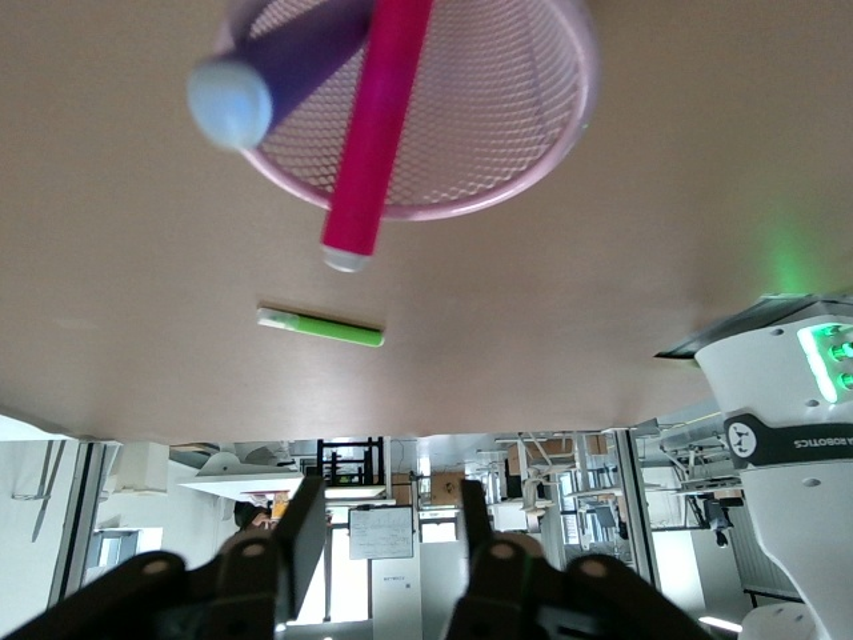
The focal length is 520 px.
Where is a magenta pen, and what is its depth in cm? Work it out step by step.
Pixel: (376, 126)
Endpoints: (347, 125), (401, 138)
Span in pixels = sqrt((401 - 347)^2 + (138 - 125)^2) = 56 px
Actual span ≈ 1.3 cm
Distance from the camera = focal length * actual span / span in pixels = 520 * 1.3 / 56 = 12.1 cm
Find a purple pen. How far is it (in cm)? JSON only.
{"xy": [273, 68], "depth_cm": 10.4}
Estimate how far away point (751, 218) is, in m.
0.352
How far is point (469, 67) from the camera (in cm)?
15.9
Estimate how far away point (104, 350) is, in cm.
53.3
